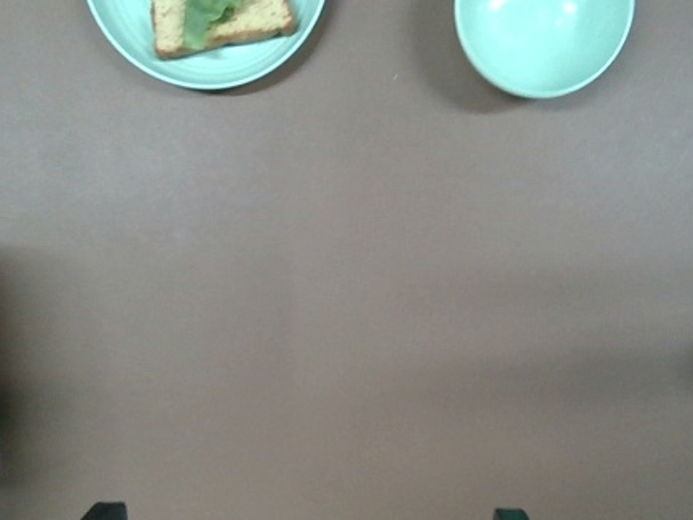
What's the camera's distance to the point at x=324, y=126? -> around 54.0 cm
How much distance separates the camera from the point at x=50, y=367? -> around 55.8 cm
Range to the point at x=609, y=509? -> around 56.9 cm
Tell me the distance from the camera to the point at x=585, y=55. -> around 50.4 cm
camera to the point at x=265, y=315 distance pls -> around 55.3 cm
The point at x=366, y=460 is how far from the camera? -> around 56.5 cm
